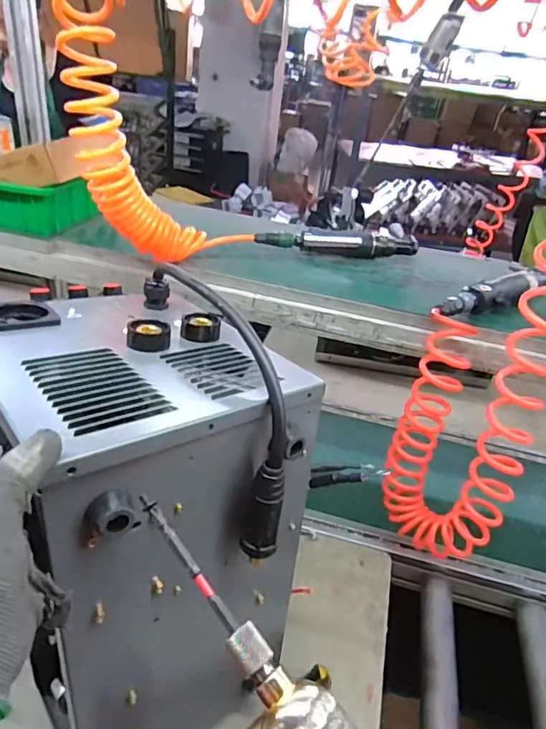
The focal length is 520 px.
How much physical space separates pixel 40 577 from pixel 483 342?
1.854 feet

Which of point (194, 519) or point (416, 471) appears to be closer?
point (194, 519)

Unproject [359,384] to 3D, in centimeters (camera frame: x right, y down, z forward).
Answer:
(20.5, 4.7, 122.5)

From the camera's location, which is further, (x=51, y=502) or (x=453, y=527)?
(x=453, y=527)

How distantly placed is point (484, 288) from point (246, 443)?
1.481 feet

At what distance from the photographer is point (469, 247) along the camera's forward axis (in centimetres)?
148.1

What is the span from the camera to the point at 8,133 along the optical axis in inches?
35.50

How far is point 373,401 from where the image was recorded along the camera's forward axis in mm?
1167

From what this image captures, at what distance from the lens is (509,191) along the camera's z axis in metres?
1.392

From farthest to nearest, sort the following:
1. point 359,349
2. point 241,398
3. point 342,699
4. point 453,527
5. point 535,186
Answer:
1. point 535,186
2. point 359,349
3. point 453,527
4. point 342,699
5. point 241,398

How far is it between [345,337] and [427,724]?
505mm

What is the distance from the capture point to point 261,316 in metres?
0.727

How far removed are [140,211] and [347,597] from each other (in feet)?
1.984

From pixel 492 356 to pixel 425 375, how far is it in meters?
0.089

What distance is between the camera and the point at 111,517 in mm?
332

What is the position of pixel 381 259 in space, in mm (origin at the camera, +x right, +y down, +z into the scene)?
(178, -172, 844)

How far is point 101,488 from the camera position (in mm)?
339

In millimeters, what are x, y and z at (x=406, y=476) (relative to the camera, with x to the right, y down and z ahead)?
(197, 165, 761)

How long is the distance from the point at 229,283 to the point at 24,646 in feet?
1.748

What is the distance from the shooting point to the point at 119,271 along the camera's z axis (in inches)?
30.02

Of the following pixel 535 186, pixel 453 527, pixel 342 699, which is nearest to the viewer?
pixel 342 699

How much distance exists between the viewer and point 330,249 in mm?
835

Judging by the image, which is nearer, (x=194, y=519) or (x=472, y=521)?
(x=194, y=519)
